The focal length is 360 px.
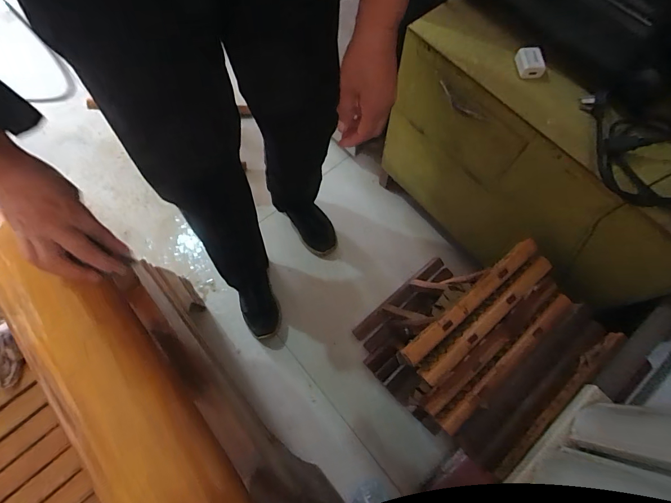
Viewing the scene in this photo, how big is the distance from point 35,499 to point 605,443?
84.3 cm

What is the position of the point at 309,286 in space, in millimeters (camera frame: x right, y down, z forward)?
(-77, 104, 1059)

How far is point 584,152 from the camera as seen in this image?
539 mm

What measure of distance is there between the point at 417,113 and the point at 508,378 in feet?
1.808

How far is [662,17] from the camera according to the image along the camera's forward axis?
489 mm

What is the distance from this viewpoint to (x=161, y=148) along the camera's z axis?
1.714 ft

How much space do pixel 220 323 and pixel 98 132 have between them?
0.809 metres

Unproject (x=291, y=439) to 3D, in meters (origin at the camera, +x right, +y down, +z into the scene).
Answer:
(-0.109, 0.471, 0.899)

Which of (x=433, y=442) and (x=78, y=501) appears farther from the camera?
(x=433, y=442)

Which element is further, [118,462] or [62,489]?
[62,489]

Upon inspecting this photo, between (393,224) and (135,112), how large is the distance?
0.780m

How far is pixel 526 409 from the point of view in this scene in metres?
0.568

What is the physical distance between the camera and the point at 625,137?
518 mm

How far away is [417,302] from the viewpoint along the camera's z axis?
106.0 cm

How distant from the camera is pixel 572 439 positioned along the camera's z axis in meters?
0.504

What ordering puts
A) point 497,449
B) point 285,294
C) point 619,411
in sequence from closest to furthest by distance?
point 619,411 → point 497,449 → point 285,294

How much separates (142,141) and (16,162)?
0.524 ft

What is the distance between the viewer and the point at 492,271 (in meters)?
0.630

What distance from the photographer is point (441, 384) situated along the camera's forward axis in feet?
1.895

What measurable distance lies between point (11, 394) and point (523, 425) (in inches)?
32.84

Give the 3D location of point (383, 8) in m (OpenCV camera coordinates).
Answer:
(0.047, -0.235, 0.347)

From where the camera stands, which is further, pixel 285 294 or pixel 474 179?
pixel 285 294

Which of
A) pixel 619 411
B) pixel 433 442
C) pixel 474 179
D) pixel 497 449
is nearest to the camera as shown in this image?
pixel 619 411
